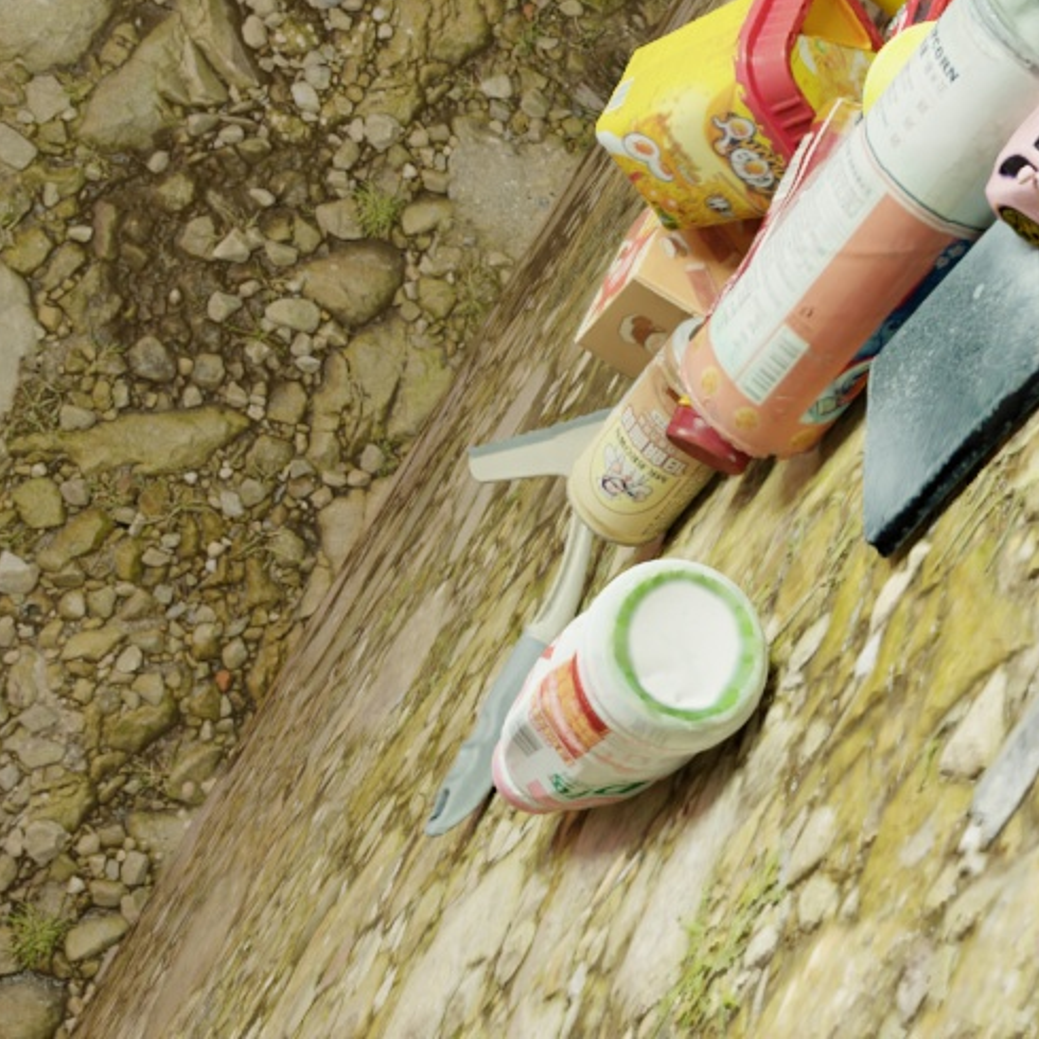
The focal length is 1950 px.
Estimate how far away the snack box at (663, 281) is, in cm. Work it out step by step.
Edges: (685, 242), (604, 363)
Physical size ~ 8.1 cm
Size in the image = sqrt((685 - 604)**2 + (363 - 242)**2) = 146 px
Depth = focal length * physical size / size in the image = 1950 * 8.1 / 146 = 108.2 cm
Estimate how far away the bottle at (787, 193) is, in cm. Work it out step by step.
Edges: (840, 97), (720, 474)
Physical size ~ 17.9 cm
Size in the image = sqrt((840 - 720)**2 + (474 - 97)**2) = 396 px
Depth = focal length * physical size / size in the image = 1950 * 17.9 / 396 = 88.1 cm
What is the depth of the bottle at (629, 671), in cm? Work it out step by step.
Edges: (515, 808), (739, 587)
Physical size ~ 12.2 cm
Size in the image = sqrt((739 - 515)**2 + (808 - 587)**2) = 315 px
Depth = focal length * physical size / size in the image = 1950 * 12.2 / 315 = 75.5 cm
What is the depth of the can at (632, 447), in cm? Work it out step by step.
Edges: (671, 348), (618, 544)
Physical size ~ 9.9 cm
Size in the image = sqrt((671 - 618)**2 + (544 - 348)**2) = 203 px
Depth = focal length * physical size / size in the image = 1950 * 9.9 / 203 = 95.1 cm
